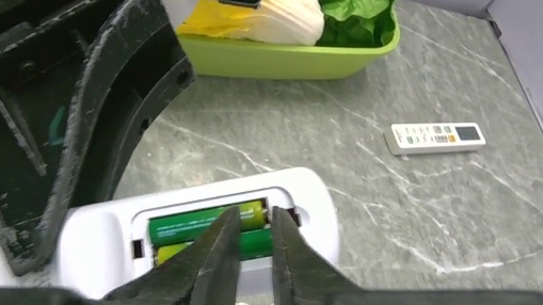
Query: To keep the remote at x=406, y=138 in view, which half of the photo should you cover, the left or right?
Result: Left.
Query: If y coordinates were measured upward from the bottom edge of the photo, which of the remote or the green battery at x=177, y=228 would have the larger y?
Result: The remote.
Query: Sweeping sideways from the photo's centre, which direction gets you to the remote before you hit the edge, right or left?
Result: Right.
